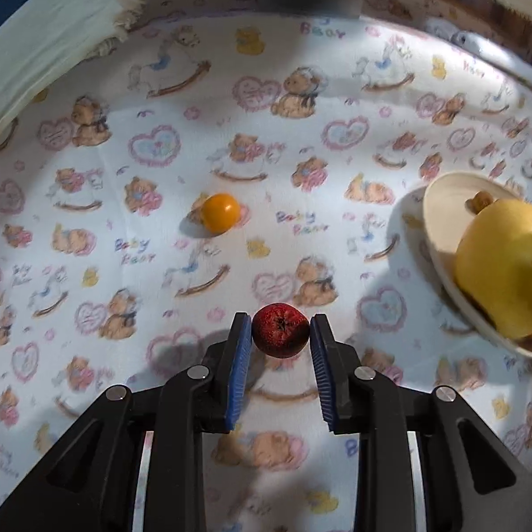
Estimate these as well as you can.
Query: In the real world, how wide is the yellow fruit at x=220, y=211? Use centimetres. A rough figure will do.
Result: Somewhere near 3 cm.
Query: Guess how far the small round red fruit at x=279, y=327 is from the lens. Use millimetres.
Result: I'd estimate 114 mm.
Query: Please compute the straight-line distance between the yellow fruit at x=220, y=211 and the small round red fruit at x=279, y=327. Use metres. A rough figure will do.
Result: Roughly 0.10 m in a straight line.
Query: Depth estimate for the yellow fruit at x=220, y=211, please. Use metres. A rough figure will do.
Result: Around 0.19 m.
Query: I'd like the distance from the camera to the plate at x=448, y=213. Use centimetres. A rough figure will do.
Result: Approximately 21 cm.
